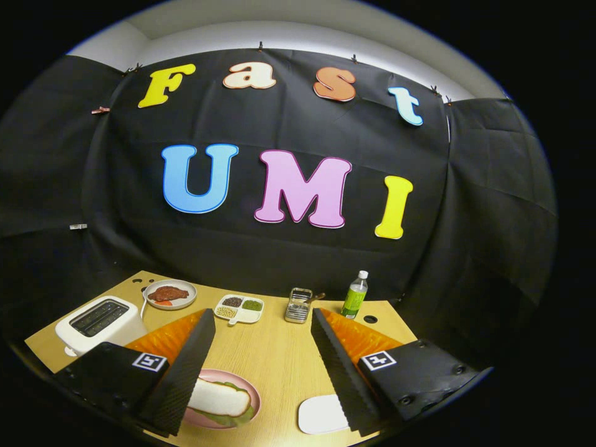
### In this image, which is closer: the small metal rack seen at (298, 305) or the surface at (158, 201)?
The small metal rack seen at (298, 305)

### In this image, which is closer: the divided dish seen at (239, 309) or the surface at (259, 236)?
The divided dish seen at (239, 309)

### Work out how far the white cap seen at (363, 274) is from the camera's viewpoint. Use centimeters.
62.1 centimeters

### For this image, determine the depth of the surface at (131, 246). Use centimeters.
72.7 centimeters

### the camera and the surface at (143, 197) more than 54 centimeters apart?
Yes

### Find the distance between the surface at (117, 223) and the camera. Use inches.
27.2 inches

